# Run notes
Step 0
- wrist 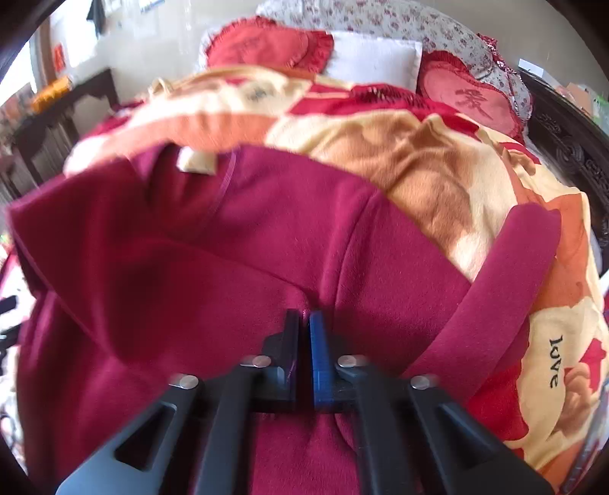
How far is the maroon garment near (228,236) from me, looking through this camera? 16 centimeters
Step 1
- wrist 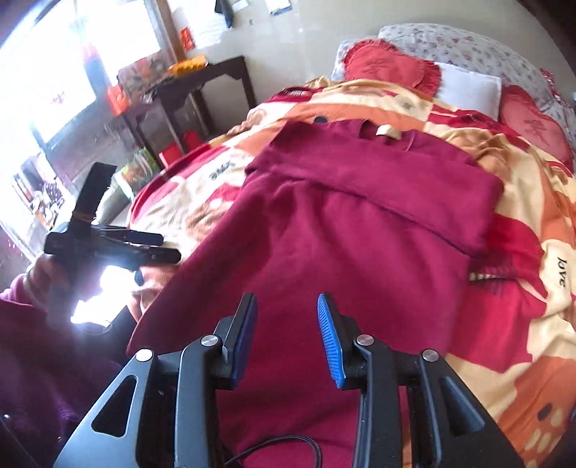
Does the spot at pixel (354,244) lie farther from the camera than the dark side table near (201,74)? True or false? False
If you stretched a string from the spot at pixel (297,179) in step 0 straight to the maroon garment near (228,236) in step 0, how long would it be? 6 centimeters
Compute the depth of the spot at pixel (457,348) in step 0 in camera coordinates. 9 centimeters
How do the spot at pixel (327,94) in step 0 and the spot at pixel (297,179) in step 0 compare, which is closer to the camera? The spot at pixel (297,179) in step 0
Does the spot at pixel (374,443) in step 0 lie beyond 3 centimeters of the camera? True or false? True
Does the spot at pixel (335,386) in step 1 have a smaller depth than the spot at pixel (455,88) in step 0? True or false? True
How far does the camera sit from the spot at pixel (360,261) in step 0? 14 centimeters
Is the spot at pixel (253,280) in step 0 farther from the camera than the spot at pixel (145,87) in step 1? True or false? False
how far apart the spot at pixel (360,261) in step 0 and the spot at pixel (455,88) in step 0 76 centimeters
